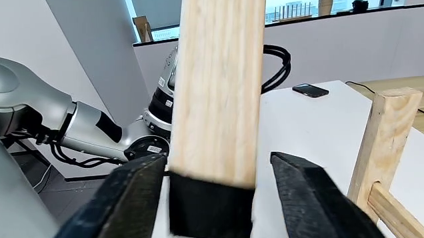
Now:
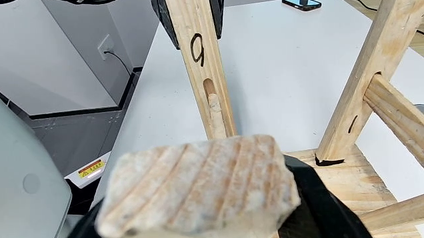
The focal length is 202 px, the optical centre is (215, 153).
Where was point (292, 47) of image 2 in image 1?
[303, 133]
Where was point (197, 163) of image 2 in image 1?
moved
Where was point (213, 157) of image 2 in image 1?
moved
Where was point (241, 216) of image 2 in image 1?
moved
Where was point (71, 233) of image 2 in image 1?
on the gripper
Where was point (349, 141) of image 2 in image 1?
out of view
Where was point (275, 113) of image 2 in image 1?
hidden
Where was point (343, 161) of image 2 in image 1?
out of view
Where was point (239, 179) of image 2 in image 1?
moved
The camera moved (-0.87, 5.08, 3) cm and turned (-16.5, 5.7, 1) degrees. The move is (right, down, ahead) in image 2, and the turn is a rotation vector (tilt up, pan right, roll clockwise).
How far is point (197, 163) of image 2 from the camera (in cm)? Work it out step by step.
Same point in image 1: it moved, so can't triangulate
Depth by eye ≈ 6.3 cm
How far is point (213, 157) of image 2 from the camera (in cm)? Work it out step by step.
Same point in image 1: it moved, so can't triangulate
Depth by eye ≈ 6.5 cm
